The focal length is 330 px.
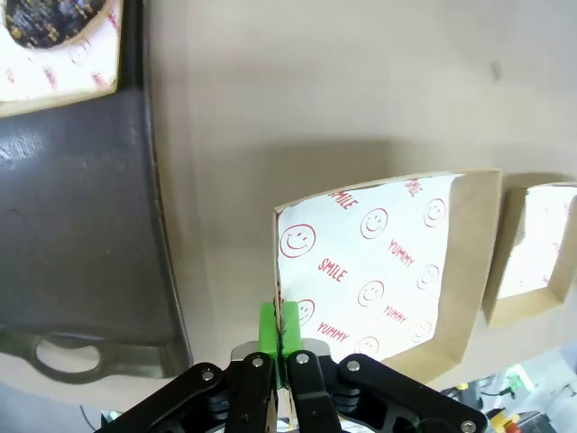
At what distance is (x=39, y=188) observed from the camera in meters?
0.204

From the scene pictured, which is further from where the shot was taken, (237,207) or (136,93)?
(237,207)

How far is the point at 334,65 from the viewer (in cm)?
19.9

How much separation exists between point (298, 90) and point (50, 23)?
17.1 cm

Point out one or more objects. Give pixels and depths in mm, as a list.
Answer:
- empty smiley-printed box (379, 262): 159 mm
- chocolate donut (50, 18): 131 mm

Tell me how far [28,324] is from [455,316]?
15.15 inches

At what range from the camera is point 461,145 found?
22.7 centimetres

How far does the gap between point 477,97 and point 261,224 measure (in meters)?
0.196

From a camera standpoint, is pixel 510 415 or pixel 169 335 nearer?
pixel 169 335

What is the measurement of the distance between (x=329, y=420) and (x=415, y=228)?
0.383ft

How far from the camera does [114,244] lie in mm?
226

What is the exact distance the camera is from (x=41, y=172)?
0.200 meters

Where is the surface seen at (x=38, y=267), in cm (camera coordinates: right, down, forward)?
(-22.0, 4.1, 22.7)

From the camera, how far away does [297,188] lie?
228mm

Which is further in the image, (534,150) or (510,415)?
(510,415)

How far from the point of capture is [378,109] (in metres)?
0.212

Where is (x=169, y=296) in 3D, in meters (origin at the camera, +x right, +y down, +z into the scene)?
(-0.096, 0.061, 0.247)

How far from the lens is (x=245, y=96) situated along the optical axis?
0.202 metres
